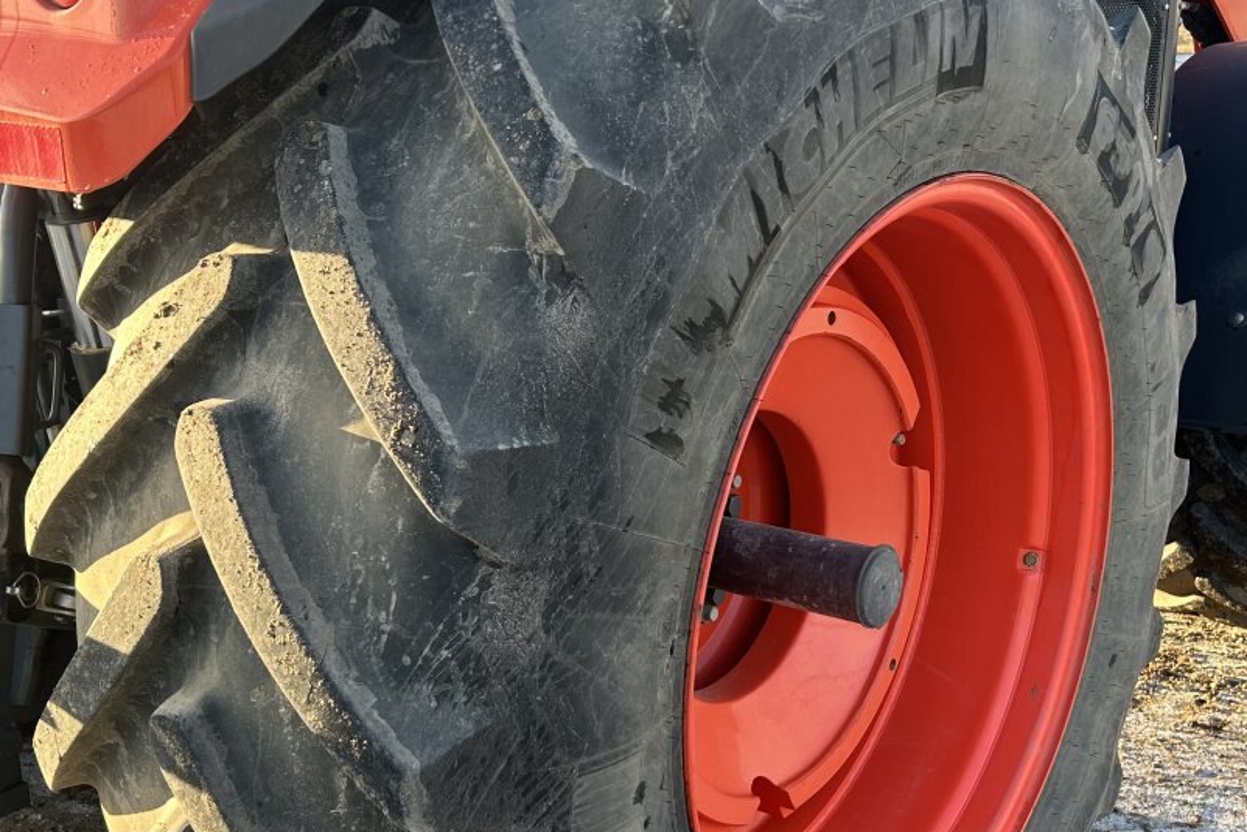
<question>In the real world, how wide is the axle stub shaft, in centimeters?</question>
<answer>10</answer>
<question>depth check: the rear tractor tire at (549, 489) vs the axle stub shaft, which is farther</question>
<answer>axle stub shaft</answer>
